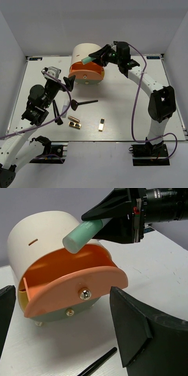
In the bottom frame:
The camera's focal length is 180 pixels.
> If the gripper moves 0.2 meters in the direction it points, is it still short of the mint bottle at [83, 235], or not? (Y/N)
N.
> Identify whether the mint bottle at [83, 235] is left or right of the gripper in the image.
For the mint bottle at [83, 235], it's right.
